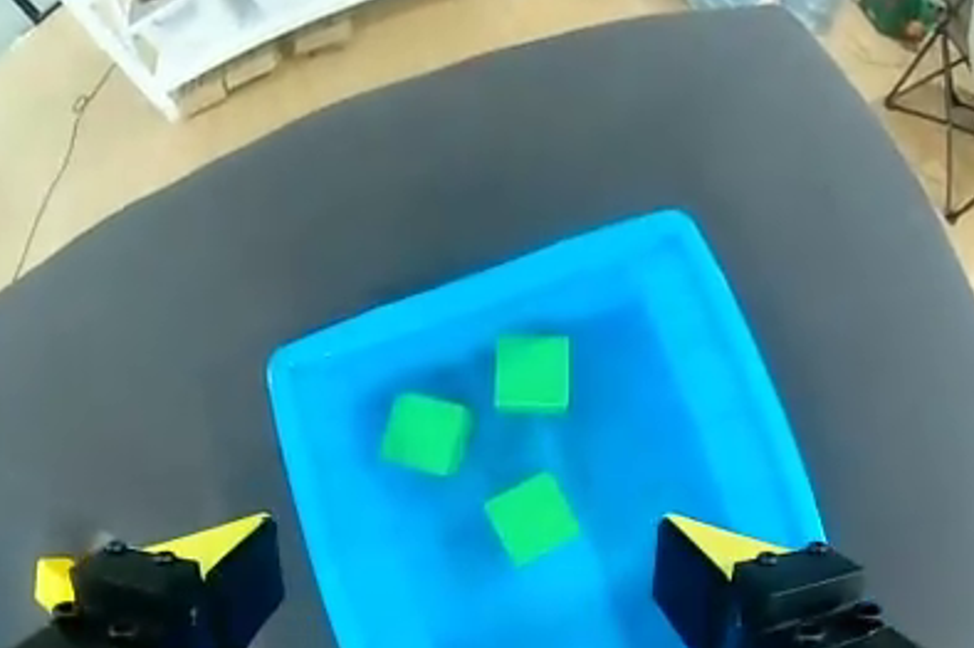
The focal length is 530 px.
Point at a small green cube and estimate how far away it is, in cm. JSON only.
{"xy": [532, 518], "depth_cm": 19.4}
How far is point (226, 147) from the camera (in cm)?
125.5
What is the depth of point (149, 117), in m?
1.332
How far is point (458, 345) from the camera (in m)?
0.211
